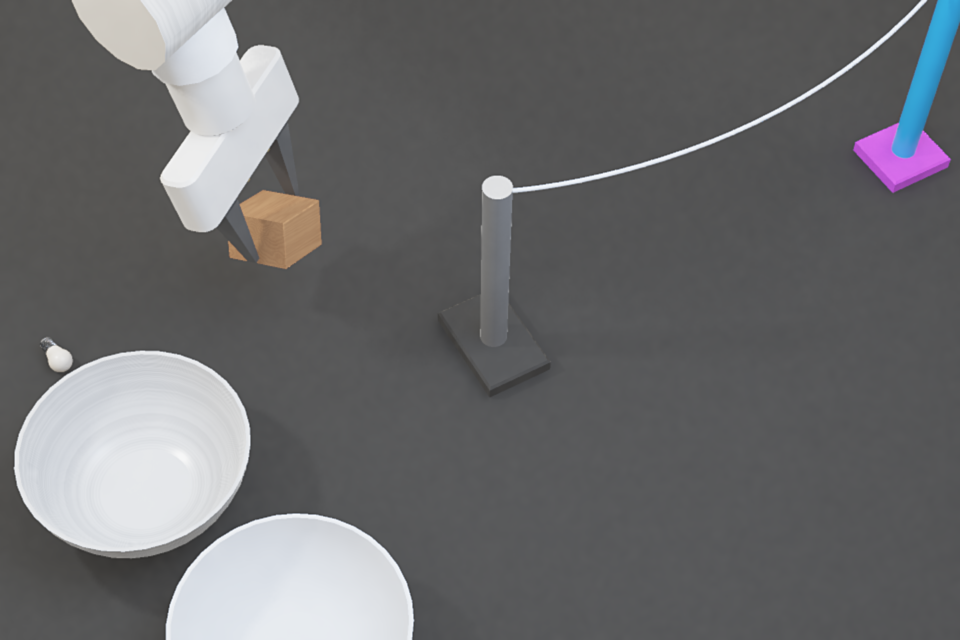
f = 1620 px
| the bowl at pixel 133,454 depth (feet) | 4.4 |
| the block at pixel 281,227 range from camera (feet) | 4.3 |
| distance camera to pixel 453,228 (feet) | 4.9 |
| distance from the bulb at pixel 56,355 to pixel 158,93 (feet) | 1.1 |
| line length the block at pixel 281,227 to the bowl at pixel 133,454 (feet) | 0.7 |
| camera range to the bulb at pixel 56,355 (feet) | 4.5 |
